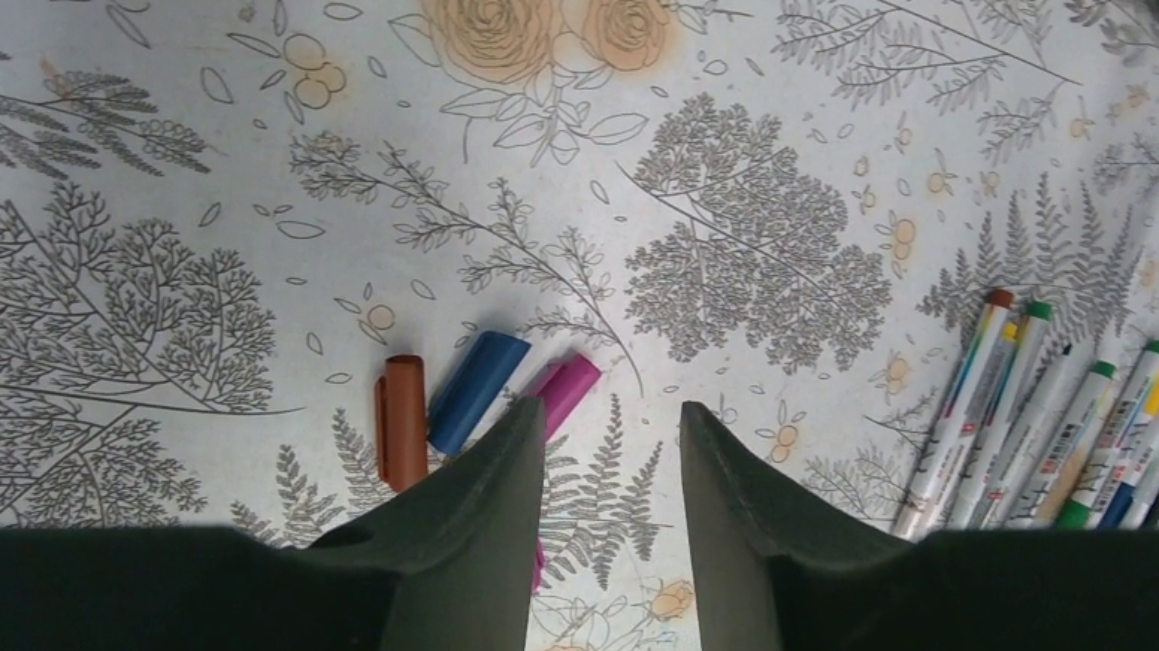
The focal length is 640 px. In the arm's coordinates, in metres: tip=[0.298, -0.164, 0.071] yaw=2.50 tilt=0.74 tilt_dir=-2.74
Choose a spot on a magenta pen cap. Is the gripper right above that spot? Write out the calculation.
Magenta pen cap: at (568, 384)
Where the gripper would land: (533, 345)
Error right in the image ≈ 0.008 m
Error up in the image ≈ -0.011 m
Image right, in the arm's axes = (cos(yaw), sin(yaw)) = (cos(2.50), sin(2.50)) = (-0.801, 0.598)
Image up, in the arm's axes = (-sin(yaw), cos(yaw)) = (-0.598, -0.801)
Move = error right × image right + error up × image up = 0.008 × (-0.801, 0.598) + (-0.011) × (-0.598, -0.801) = (0.000, 0.014) m
New position = tip + move = (0.298, -0.164) + (0.000, 0.014) = (0.298, -0.150) m
Distance to move = √(0.000² + 0.014²) = 0.014 m
Lined up (within 0.02 m)? 0.014 < 0.02, so yes
